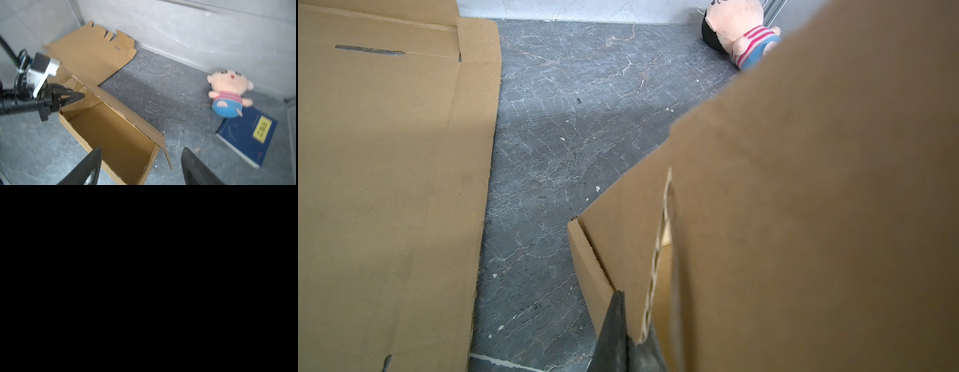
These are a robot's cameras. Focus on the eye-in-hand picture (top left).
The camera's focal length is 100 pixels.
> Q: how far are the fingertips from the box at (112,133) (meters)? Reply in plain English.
Measured at the fingertips, my distance to the box at (112,133) is 0.296 meters.
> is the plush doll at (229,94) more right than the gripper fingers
yes
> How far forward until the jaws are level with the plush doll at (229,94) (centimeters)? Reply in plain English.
Along where the gripper points, the separation between its tips and the plush doll at (229,94) is 25.8 centimeters.
